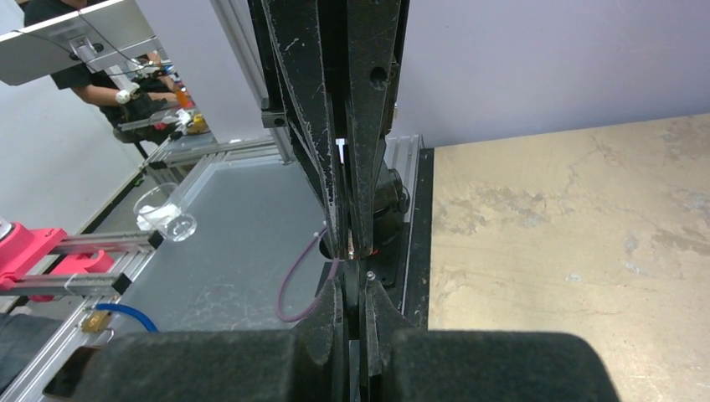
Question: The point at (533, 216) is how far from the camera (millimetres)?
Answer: Looks like 543 mm.

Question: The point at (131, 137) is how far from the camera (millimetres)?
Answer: Looks like 1556 mm.

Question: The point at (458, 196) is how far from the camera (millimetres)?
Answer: Looks like 621 mm.

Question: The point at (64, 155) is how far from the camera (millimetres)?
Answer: Looks like 2271 mm.

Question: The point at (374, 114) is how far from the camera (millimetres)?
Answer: Looks like 159 mm.

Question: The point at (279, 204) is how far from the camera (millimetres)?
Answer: Looks like 732 mm.

